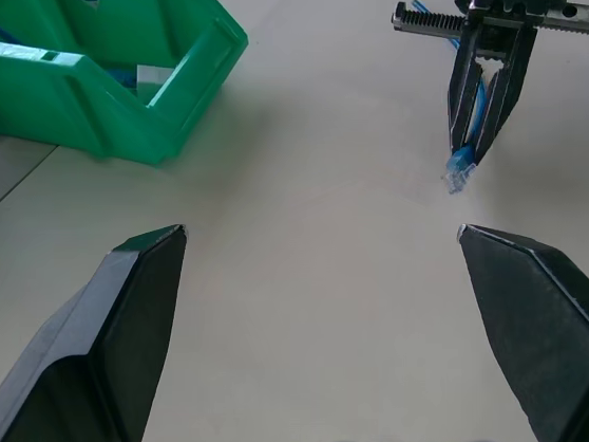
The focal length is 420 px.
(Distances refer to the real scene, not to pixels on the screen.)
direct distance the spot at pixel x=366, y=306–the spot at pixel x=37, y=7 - 30.4 cm
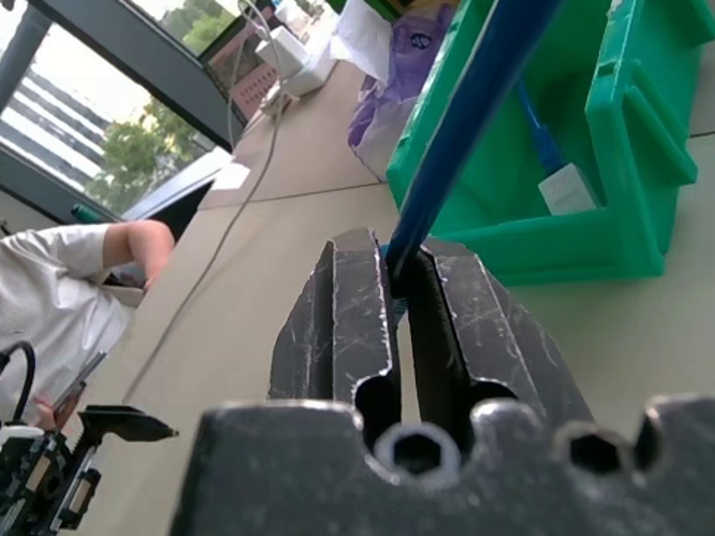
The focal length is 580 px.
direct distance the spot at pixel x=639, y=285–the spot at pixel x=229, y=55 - 109.8 cm
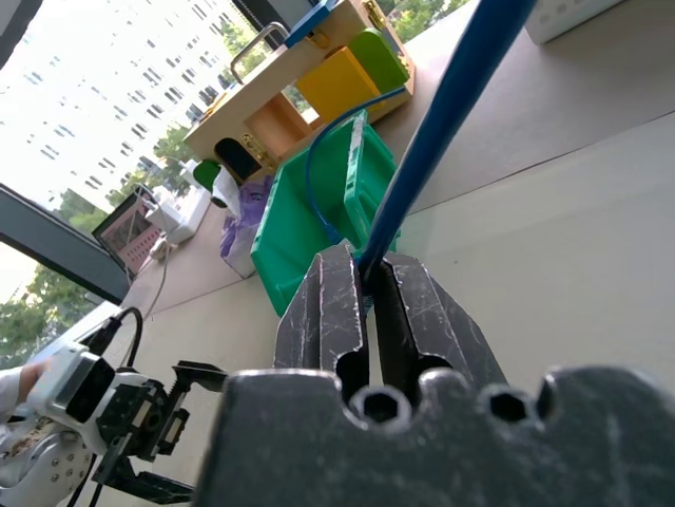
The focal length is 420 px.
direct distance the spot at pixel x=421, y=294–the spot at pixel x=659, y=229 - 22.6 cm
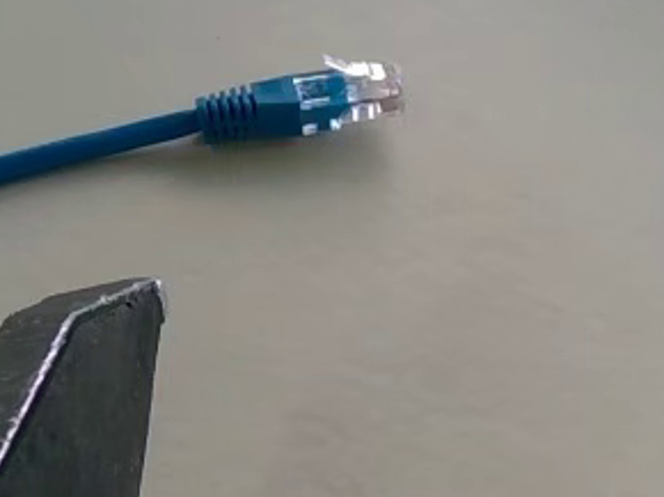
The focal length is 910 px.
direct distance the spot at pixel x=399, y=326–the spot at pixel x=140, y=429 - 7.1 cm
